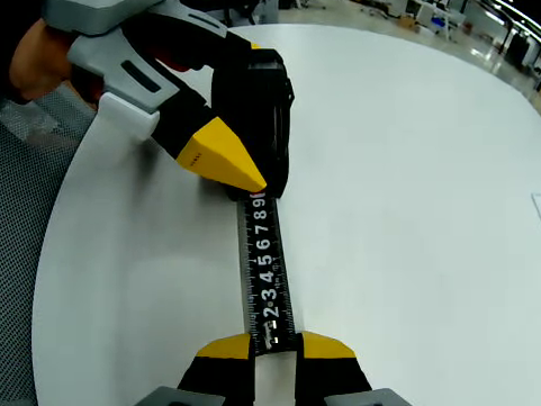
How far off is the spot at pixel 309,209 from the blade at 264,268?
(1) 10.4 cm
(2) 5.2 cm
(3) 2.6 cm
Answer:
2
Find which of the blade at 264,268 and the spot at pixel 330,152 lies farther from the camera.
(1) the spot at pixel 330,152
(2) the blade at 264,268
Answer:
1
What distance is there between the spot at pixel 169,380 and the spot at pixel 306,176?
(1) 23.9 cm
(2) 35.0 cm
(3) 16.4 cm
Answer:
3
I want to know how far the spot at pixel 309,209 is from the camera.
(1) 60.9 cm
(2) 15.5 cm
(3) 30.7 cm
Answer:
2
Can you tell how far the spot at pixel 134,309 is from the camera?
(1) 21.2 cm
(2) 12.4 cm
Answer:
2
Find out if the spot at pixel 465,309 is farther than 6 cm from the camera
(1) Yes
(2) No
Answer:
1
